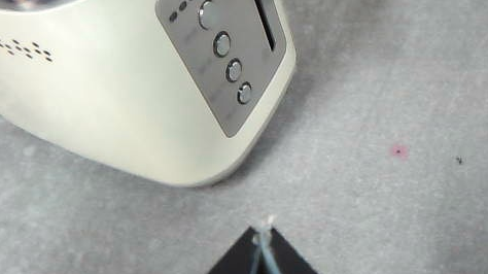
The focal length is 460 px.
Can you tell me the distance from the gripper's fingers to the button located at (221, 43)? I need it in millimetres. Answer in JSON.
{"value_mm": 145}
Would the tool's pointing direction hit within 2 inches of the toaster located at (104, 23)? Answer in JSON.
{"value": false}
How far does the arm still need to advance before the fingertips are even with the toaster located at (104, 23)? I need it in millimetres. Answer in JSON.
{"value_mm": 89}
